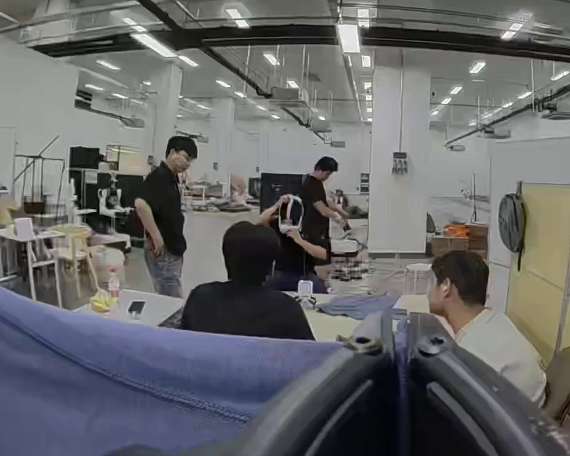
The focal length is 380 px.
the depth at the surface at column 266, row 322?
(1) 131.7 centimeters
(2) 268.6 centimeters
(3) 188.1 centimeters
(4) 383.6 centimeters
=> (1)
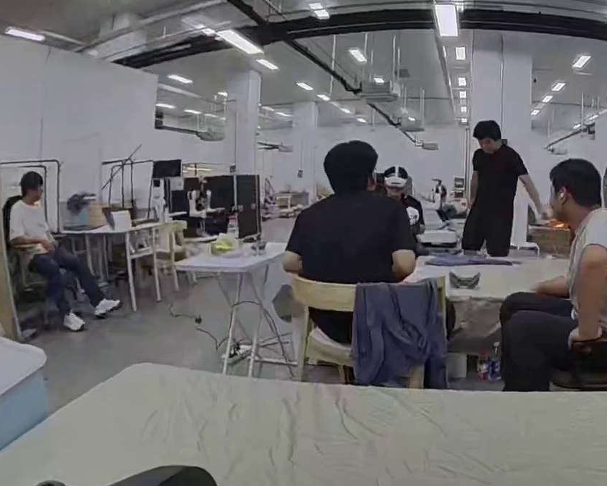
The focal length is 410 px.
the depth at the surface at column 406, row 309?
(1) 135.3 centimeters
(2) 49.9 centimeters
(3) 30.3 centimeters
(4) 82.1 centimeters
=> (1)
